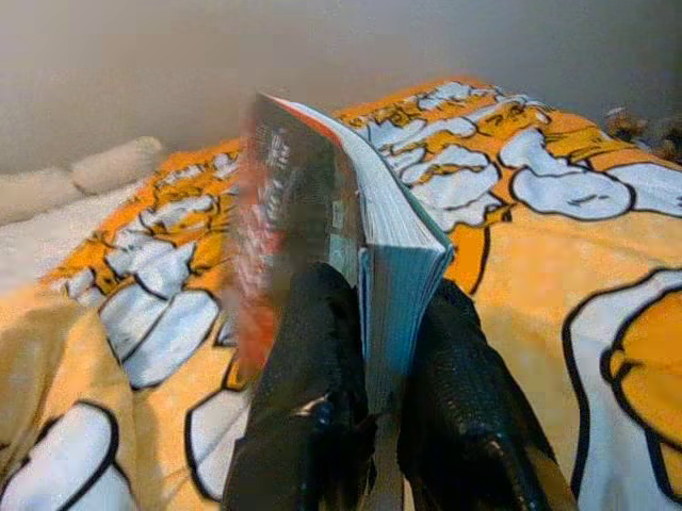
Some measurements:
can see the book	yes
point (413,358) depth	7cm
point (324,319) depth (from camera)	7cm
